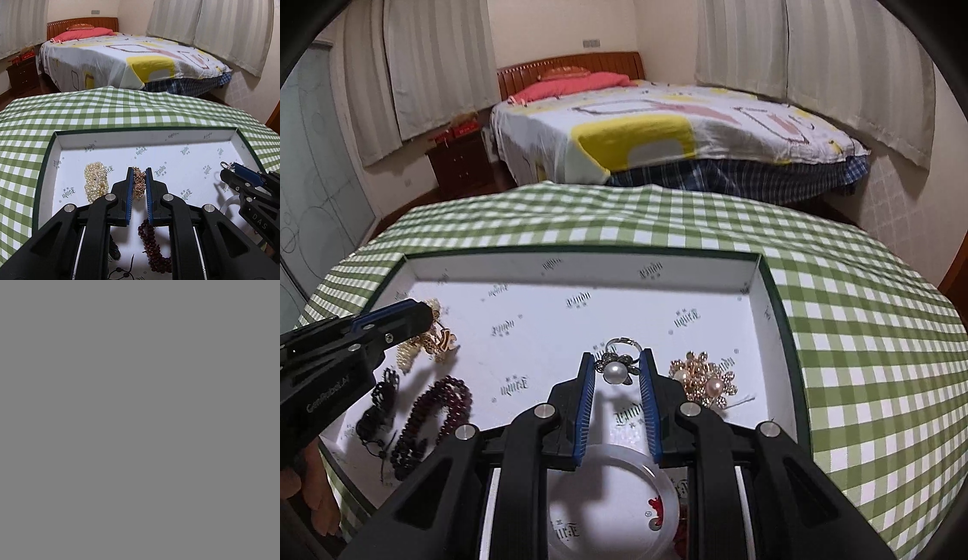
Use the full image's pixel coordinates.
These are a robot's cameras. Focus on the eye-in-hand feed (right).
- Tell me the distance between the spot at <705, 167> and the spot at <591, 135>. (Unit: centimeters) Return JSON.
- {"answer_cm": 22.3}
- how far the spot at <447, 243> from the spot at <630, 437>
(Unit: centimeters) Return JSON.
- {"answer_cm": 29.8}
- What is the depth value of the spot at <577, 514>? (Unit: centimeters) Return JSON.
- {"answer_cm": 9.5}
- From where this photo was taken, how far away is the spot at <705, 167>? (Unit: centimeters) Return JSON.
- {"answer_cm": 43.1}
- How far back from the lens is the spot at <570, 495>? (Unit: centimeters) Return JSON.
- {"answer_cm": 10.2}
